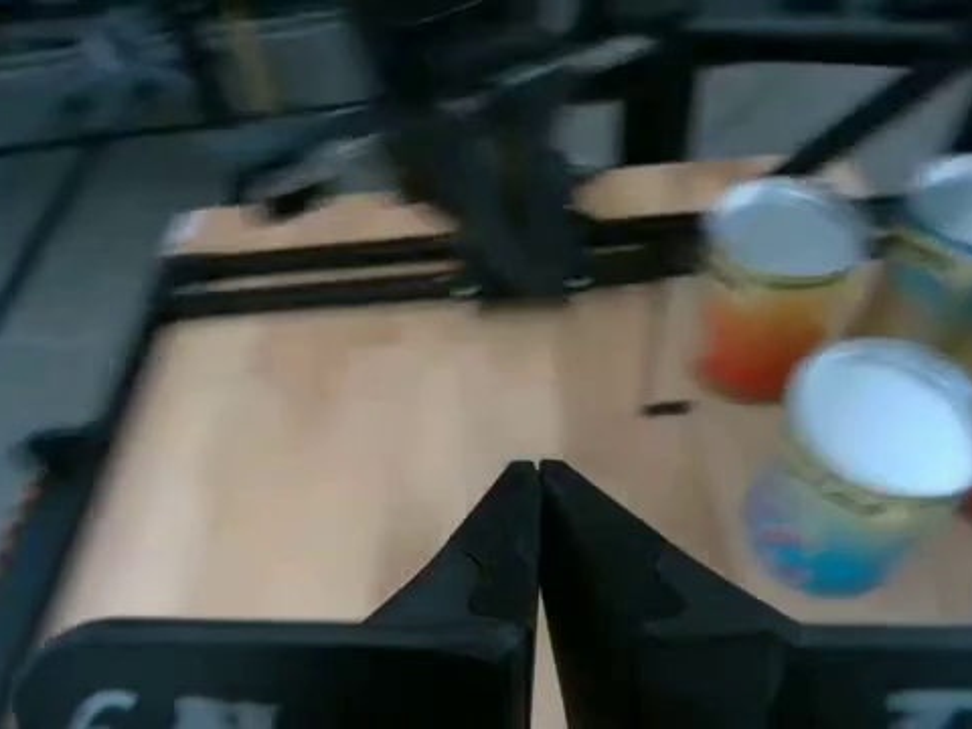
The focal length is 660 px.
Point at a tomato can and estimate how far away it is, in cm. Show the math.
Pixel: (786, 231)
Edge pixels: (713, 385), (813, 184)
Apparent size = sqrt((813 - 713)**2 + (385 - 184)**2) = 225 px
True size ~ 11.1 cm
Depth = focal length * true size / apparent size = 660 * 11.1 / 225 = 32.6 cm
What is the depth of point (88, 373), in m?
1.800
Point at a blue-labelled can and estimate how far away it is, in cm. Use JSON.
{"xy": [892, 446], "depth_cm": 22.9}
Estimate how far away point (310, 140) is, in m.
0.238
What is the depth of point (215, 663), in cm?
3.6
